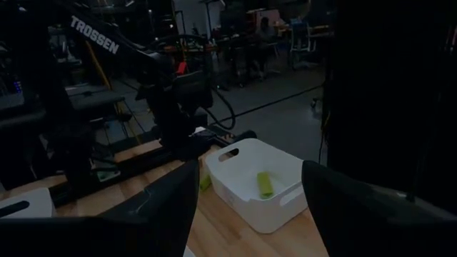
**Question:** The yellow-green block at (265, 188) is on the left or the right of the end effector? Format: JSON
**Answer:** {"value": "right"}

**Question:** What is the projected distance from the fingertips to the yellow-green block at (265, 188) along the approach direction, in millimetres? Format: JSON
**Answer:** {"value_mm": 307}

